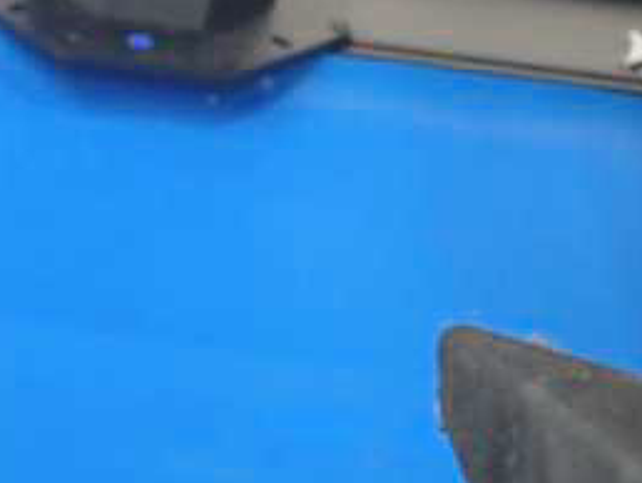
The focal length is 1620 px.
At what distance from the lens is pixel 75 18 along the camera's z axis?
76.0cm

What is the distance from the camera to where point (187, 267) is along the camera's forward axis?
2.138 ft

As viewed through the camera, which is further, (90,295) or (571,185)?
(571,185)

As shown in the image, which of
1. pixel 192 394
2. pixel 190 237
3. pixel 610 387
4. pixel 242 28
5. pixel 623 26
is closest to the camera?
pixel 610 387

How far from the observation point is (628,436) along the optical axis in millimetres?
114

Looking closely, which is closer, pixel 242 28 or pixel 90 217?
pixel 90 217

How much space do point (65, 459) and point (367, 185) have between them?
0.730ft

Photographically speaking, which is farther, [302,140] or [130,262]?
[302,140]

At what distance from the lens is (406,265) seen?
2.228 feet

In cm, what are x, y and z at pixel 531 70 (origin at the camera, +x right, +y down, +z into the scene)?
(10.4, -8.4, 81.6)

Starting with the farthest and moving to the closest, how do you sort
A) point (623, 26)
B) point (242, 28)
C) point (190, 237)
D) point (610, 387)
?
point (623, 26) → point (242, 28) → point (190, 237) → point (610, 387)

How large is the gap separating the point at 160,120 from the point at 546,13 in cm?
26.1

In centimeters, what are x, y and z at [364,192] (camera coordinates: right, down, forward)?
(1.9, -2.1, 71.4)

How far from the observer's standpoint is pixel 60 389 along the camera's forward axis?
0.58 metres

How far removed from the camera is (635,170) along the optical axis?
2.519 feet

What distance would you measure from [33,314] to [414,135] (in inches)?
8.81

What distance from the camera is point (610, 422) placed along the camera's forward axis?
0.389 ft

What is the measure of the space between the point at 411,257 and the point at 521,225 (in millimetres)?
60

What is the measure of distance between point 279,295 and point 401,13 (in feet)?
0.84

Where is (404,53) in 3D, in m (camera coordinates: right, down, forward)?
(0.041, -0.092, 0.805)

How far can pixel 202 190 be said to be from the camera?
69.5 centimetres

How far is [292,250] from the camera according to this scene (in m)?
0.67

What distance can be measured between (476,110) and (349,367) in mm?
204
